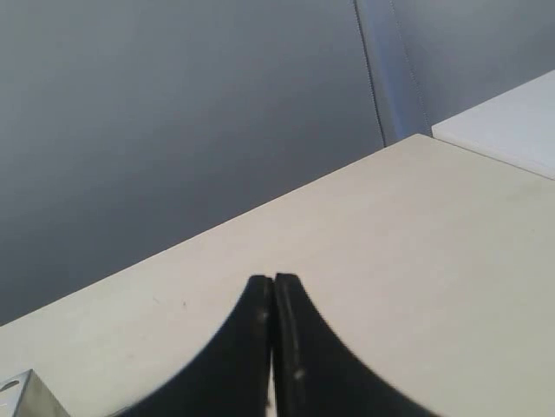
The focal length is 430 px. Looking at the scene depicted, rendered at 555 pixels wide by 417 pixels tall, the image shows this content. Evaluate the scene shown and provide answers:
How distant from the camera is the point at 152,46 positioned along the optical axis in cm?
79.4

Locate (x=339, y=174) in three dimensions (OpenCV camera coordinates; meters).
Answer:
(0.102, -0.027, 0.692)

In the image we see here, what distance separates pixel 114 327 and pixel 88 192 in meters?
0.371

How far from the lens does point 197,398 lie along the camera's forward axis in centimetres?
6.2

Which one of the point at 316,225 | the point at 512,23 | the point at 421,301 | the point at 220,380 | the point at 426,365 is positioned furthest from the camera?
the point at 512,23

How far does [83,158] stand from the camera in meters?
0.816

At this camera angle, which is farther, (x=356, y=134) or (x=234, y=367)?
(x=356, y=134)

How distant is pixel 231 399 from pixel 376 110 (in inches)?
38.38

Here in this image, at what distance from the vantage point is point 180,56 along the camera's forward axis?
2.673 feet

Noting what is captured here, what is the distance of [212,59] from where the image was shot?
83.5cm

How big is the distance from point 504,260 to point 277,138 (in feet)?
1.942

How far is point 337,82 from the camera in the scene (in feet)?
3.066

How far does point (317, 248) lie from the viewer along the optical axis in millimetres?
530

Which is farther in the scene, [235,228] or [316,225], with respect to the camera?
[235,228]

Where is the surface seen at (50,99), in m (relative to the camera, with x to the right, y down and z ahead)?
(-0.402, -0.162, 0.770)

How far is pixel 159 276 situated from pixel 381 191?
0.339 meters

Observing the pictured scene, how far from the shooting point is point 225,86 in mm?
859
